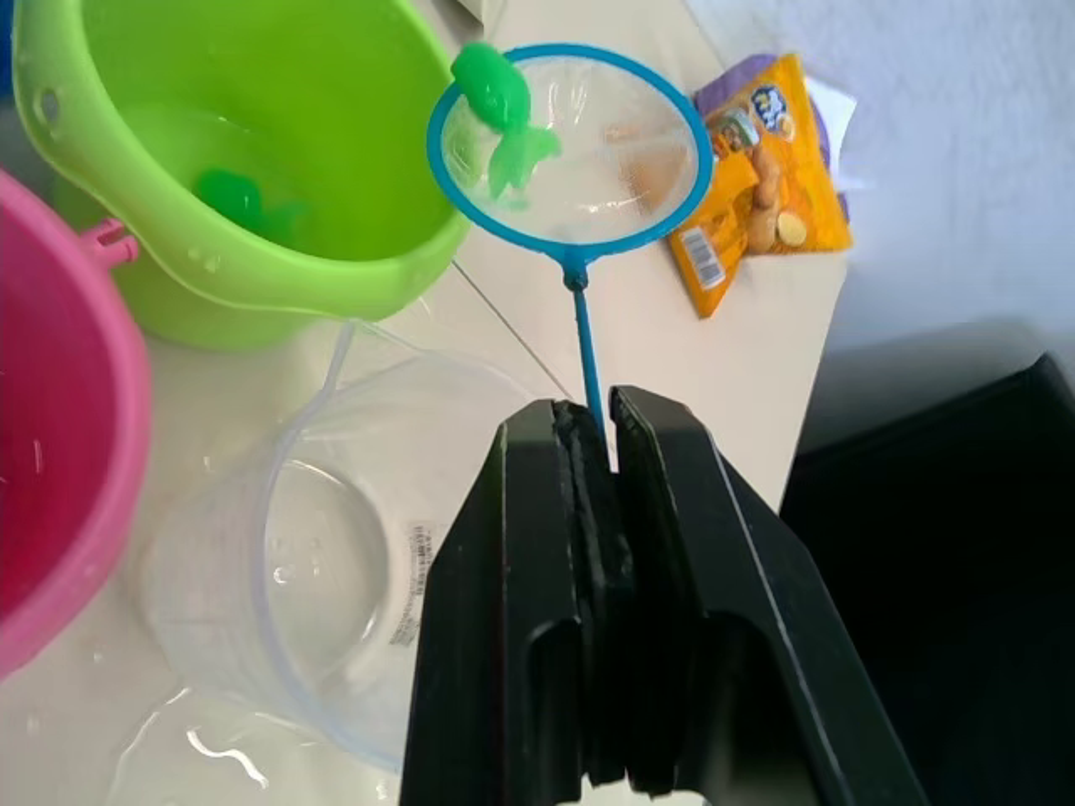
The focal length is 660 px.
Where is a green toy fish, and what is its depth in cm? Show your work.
Position in the image: (494, 88)
Opposite edges: (485, 44), (528, 177)
Size in the image = √((528 - 485)² + (177 - 44)²) = 140 px
Actual size ≈ 3.7 cm
Depth = focal length × actual size / size in the image = 660 × 3.7 / 140 = 17.4 cm
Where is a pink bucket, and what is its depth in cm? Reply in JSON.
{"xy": [73, 351], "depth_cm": 13.0}
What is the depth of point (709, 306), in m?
0.421
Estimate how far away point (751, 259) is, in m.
0.496
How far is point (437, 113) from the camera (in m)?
0.170
